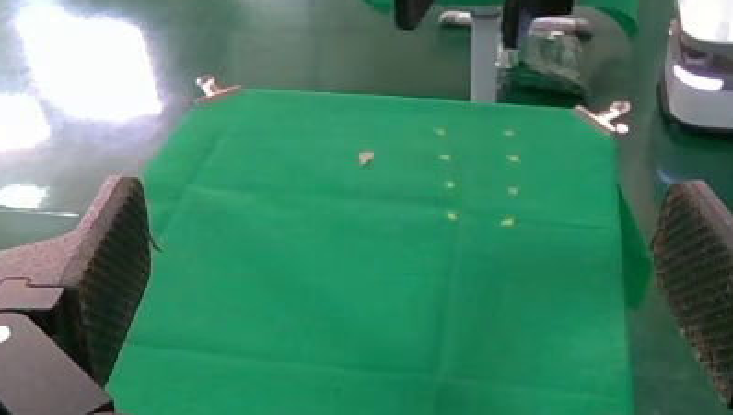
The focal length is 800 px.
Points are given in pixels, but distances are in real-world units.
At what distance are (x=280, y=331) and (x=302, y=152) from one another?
0.298 meters

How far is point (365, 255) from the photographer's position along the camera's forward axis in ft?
2.750

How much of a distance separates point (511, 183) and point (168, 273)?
0.404 meters

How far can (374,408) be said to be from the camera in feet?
2.250

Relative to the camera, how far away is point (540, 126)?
104.7cm

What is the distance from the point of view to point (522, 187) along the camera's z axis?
3.086ft

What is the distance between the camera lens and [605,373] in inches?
27.95

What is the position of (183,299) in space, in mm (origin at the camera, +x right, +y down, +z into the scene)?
(-178, 89, 784)

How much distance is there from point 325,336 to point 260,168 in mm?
280

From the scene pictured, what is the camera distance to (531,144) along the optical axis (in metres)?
1.014

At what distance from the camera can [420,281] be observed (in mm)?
808

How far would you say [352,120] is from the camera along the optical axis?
1.051 meters

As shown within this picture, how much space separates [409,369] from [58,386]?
2.090 ft

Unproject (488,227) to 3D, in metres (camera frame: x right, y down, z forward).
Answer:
(0.133, 0.021, 0.877)

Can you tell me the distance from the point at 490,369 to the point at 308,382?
6.34 inches

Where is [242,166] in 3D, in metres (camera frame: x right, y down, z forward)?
(-0.150, -0.049, 0.962)

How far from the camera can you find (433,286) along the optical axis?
0.802 meters
